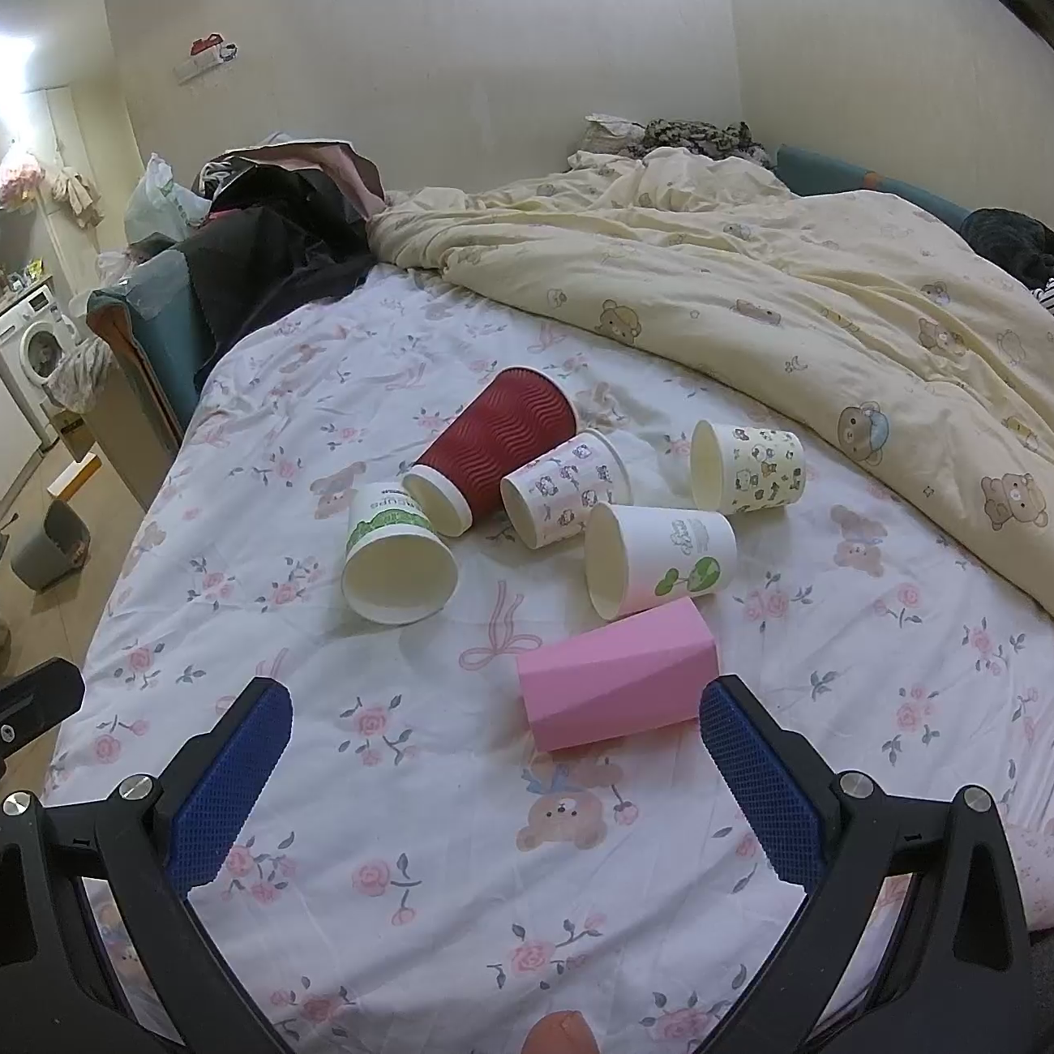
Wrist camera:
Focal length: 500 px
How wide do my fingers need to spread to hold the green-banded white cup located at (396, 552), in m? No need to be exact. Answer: 0.07 m
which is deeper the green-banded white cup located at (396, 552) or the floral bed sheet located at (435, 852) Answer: the green-banded white cup
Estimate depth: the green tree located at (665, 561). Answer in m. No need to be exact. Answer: 0.27 m
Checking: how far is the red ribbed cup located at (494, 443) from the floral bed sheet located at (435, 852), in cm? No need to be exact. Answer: 27 cm
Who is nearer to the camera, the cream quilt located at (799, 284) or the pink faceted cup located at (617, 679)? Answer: the pink faceted cup
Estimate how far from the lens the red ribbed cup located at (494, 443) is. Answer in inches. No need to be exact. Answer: 14 in
